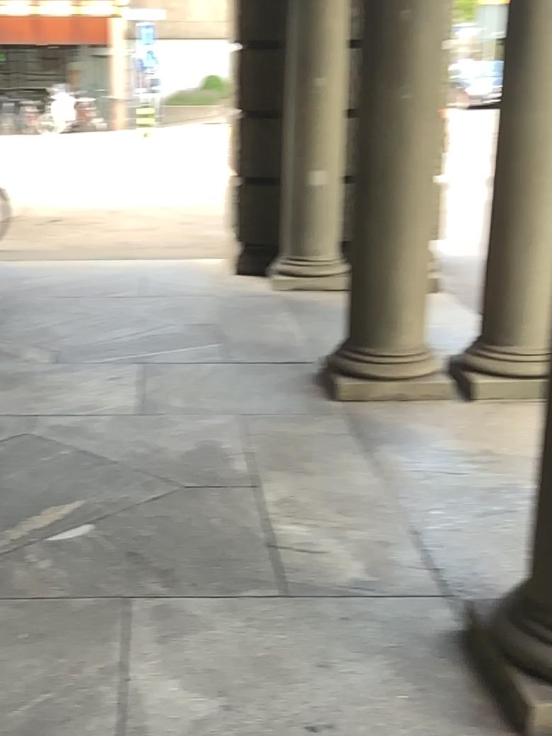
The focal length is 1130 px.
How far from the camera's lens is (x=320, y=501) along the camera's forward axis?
4.29 m

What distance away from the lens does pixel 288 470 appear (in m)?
4.60

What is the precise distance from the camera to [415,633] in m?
3.30

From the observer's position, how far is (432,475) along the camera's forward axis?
4.65 meters

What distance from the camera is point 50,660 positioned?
120 inches

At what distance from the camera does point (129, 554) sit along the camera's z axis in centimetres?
374

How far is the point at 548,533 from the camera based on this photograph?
113 inches

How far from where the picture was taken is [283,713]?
9.37ft

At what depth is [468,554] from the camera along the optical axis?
389 cm
